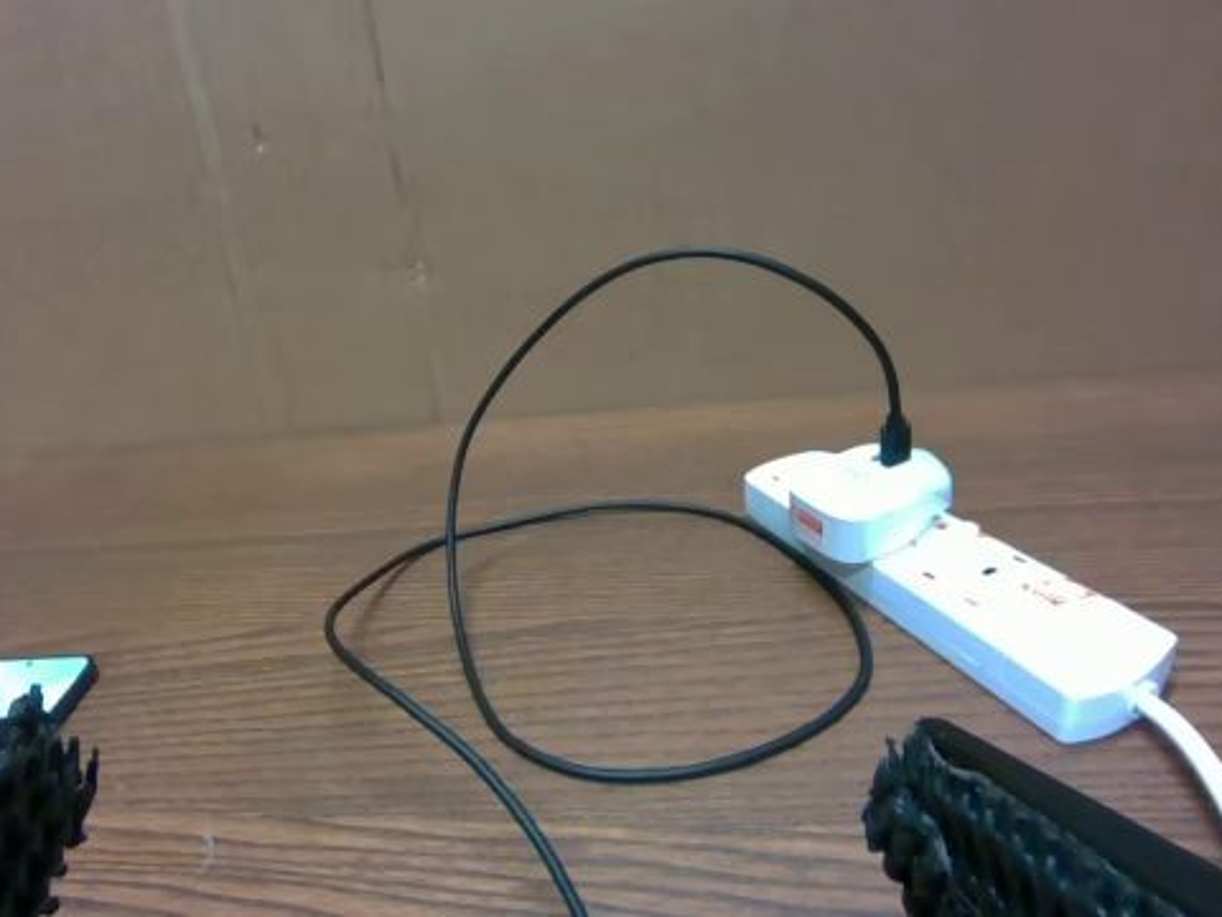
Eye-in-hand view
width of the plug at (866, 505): 0.07 m
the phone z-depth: 0.42 m
